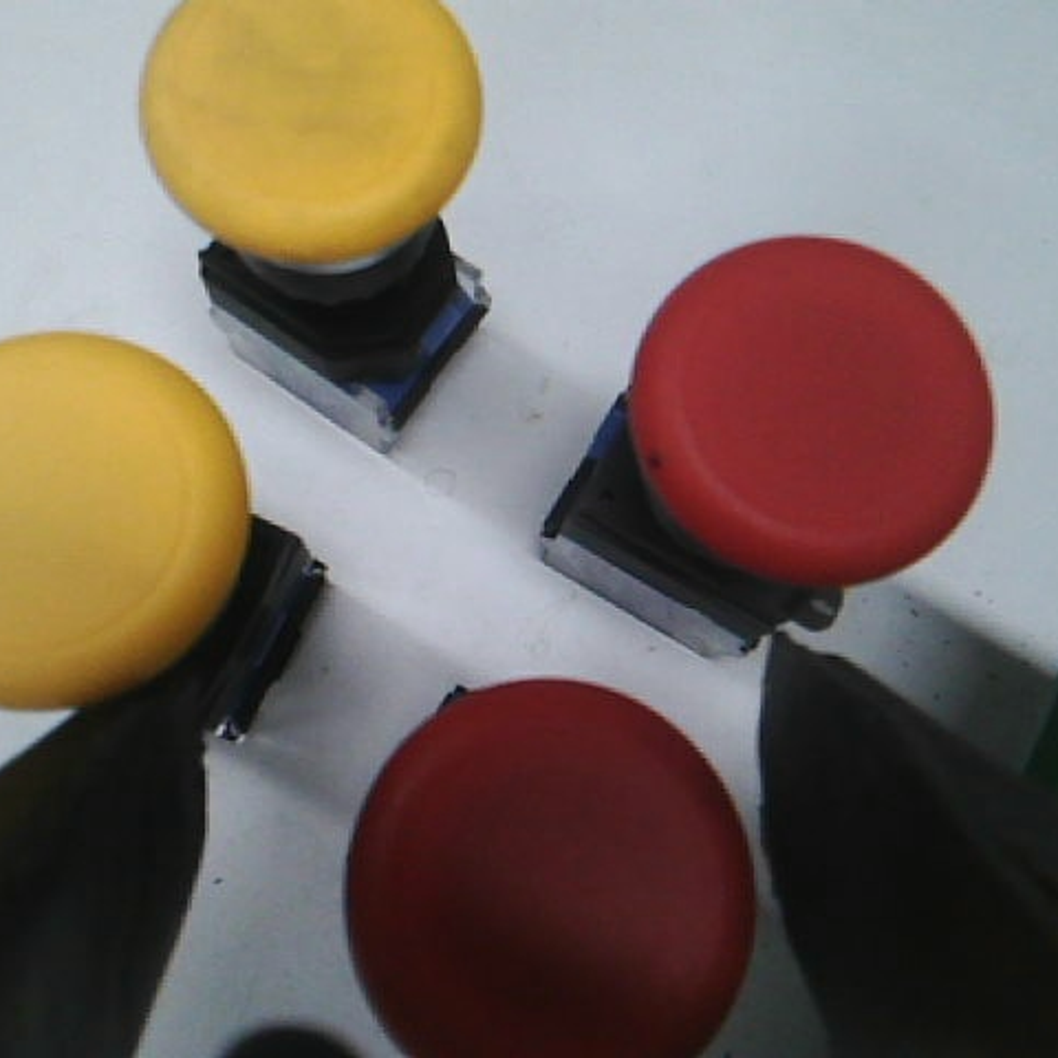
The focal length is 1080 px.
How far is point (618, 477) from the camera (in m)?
0.15
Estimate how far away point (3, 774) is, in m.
0.09
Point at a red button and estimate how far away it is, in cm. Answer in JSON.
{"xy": [549, 869], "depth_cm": 10.0}
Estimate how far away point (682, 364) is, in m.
0.11
